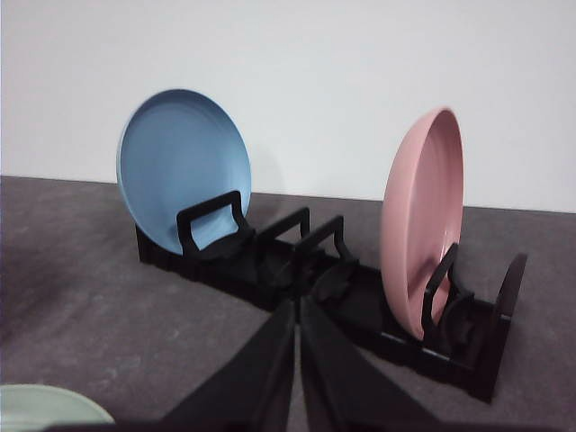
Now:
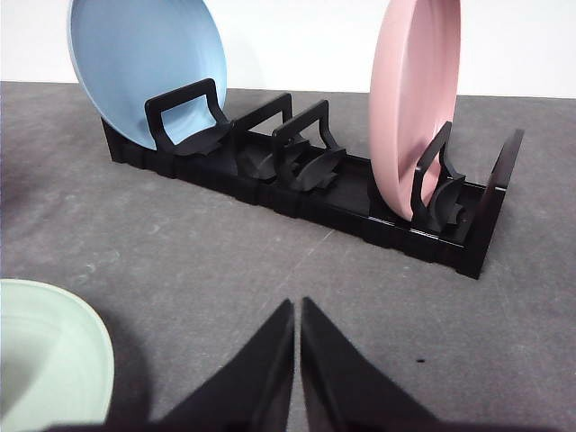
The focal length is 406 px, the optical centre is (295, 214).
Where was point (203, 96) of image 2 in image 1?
[229, 205]
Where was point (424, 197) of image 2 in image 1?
[434, 315]
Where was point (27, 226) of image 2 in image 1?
[56, 326]
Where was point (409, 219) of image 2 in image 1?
[421, 338]
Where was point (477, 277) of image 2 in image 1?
[489, 402]
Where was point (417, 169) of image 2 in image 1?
[426, 291]
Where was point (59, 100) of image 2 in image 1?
[96, 199]
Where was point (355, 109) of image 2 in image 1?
[367, 217]
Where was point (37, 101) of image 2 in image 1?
[75, 199]
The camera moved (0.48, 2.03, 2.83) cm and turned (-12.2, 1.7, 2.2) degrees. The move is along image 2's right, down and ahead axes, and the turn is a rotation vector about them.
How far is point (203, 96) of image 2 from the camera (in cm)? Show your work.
Same point in image 1: (229, 205)
Lens distortion: small
With the camera's turn undone = (229, 205) rotated by (12.2, -1.7, -2.2) degrees = (213, 119)
Shift in y = 119 - 96 = 23 px
Pixels from centre = 119 - 214 = -95 px
Depth = (focal length * move down - pixels from centre * move ahead) / shift = (406 * 2.03 - (-95) * 2.83) / 23 = (824.18 - (-268.85)) / 23 = 1093.03 / 23 = 47.5 cm
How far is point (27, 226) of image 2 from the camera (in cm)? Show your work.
Same point in image 1: (56, 326)
Lens distortion: small
With the camera's turn undone = (56, 326) rotated by (12.2, -1.7, -2.2) degrees = (52, 247)
Shift in x = 52 - 27 = 25 px
Pixels from centre = 52 - 295 = -243 px
Depth = (focal length * move right - pixels from centre * move ahead) / shift = (406 * 0.48 - (-243) * 2.83) / 25 = (194.88 - (-687.69)) / 25 = 882.57 / 25 = 35.3 cm
